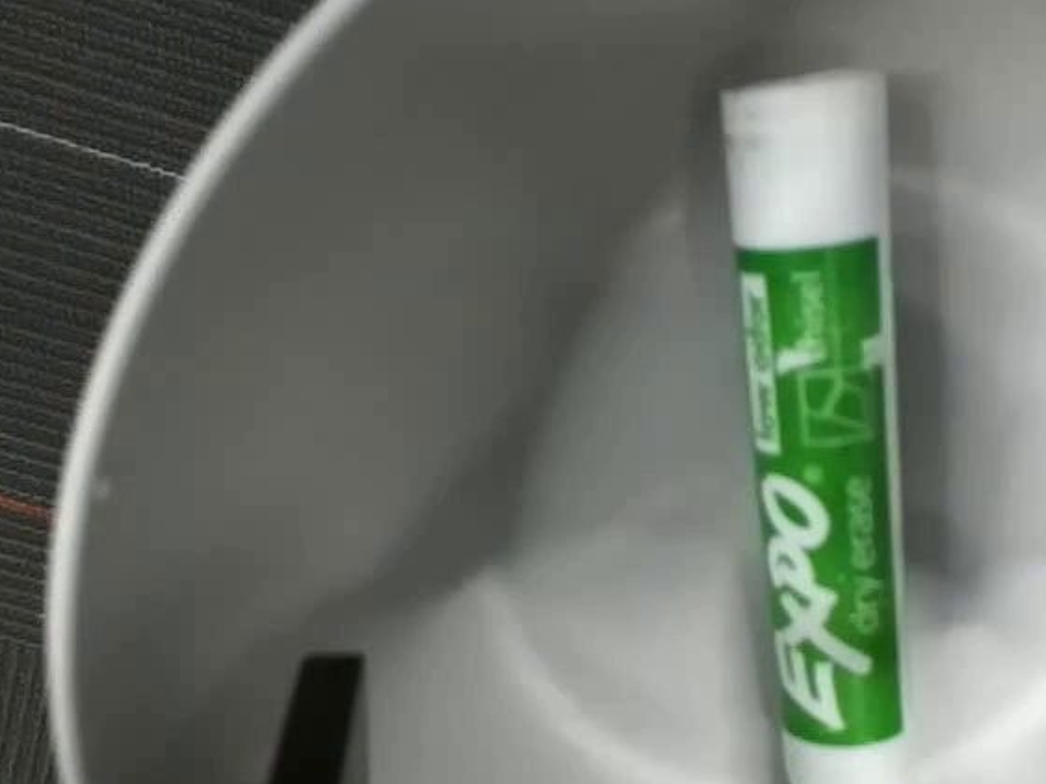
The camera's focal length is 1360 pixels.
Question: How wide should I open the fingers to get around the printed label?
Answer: Close to 0.015 meters.

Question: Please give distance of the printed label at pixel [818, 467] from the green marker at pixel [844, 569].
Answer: My estimate is 0.013 meters.

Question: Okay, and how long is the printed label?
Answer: around 0.063 meters

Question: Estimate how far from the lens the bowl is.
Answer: It's about 0.155 meters away.

